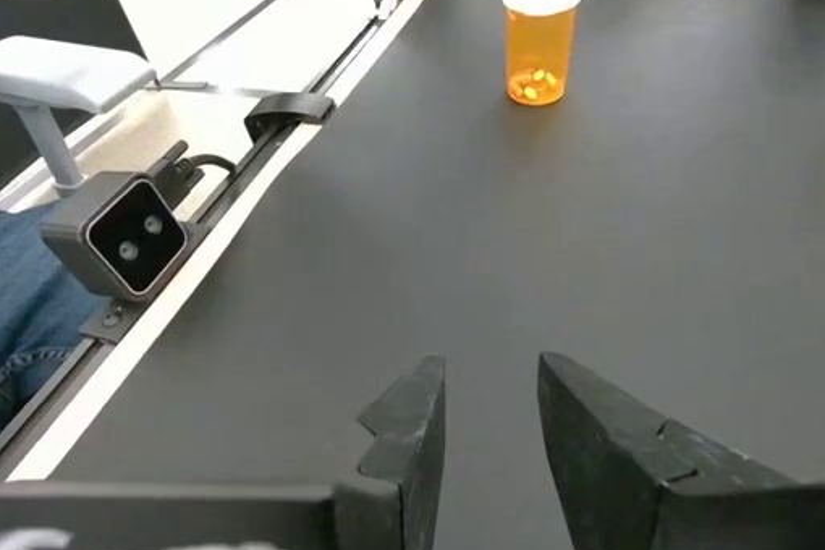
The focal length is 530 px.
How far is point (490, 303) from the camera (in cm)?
24.0
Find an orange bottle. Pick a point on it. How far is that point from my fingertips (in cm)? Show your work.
Where the fingertips would meet: at (491, 372), depth ≈ 10.9 cm
Orange bottle: at (547, 38), depth ≈ 31.0 cm
Forward = object depth - fingertip depth = 31.0 - 10.9 = 20.1 cm
Right of the fingertips ≈ 5.3 cm
Down from the fingertips ≈ -16.4 cm
Distance = sqrt(forward^2 + right^2 + down^2) = sqrt(20.1^2 + 5.3^2 + (-16.4)^2) = 26.5 cm
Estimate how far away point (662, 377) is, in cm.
20.8
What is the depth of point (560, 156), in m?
0.30
